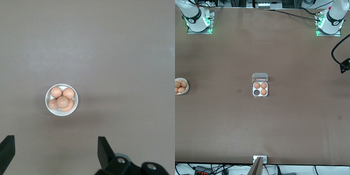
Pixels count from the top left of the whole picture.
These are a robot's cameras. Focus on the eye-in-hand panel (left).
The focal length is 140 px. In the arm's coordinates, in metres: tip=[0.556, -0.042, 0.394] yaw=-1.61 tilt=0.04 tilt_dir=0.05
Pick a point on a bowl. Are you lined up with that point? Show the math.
Bowl: pixel (61, 100)
Where the gripper would land: (63, 97)
Error right in the image ≈ -0.006 m
Error up in the image ≈ -0.010 m
Image right, in the arm's axes = (cos(yaw), sin(yaw)) = (cos(-1.61), sin(-1.61)) = (-0.039, -0.999)
Image up, in the arm's axes = (-sin(yaw), cos(yaw)) = (0.999, -0.039)
Move = error right × image right + error up × image up = -0.006 × (-0.039, -0.999) + (-0.010) × (0.999, -0.039) = (-0.010, 0.006) m
New position = tip + move = (0.556, -0.042) + (-0.010, 0.006) = (0.546, -0.036) m
Length of the move = √((-0.010)² + 0.006²) = 0.012 m
Lined up (within 0.02 m)? 0.012 < 0.02, so yes
